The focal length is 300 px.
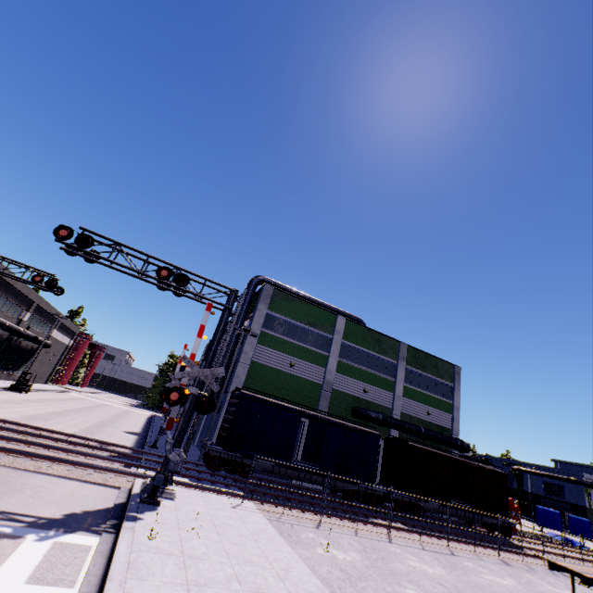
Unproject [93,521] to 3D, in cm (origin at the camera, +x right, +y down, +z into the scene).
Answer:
(-583, 644, 850)

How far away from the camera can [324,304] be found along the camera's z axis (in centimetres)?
3050

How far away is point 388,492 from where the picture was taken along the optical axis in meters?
21.9

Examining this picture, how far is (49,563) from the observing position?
243 inches

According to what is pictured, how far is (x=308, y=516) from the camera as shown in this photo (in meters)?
14.6

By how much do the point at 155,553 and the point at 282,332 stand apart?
20254 mm

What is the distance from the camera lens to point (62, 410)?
1125 inches

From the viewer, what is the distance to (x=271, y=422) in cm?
1925

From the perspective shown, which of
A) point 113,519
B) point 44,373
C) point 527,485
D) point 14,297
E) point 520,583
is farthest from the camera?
point 527,485

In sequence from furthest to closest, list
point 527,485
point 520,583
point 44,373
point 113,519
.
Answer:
1. point 527,485
2. point 44,373
3. point 520,583
4. point 113,519

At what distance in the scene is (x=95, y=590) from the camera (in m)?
5.65

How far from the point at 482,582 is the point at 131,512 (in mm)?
15622

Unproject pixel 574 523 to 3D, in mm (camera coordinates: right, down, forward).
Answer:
(32192, 26193, 34281)

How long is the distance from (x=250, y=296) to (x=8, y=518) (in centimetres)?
2100

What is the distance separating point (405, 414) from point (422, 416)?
85.9 inches

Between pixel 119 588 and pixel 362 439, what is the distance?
730 inches

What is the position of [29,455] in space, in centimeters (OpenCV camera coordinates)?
(-1049, 624, 1164)

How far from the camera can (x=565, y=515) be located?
5319 cm

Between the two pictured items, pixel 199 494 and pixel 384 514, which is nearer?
pixel 199 494

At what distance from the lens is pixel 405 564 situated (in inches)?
502

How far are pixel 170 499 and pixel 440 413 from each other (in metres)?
29.0

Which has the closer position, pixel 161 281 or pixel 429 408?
pixel 161 281
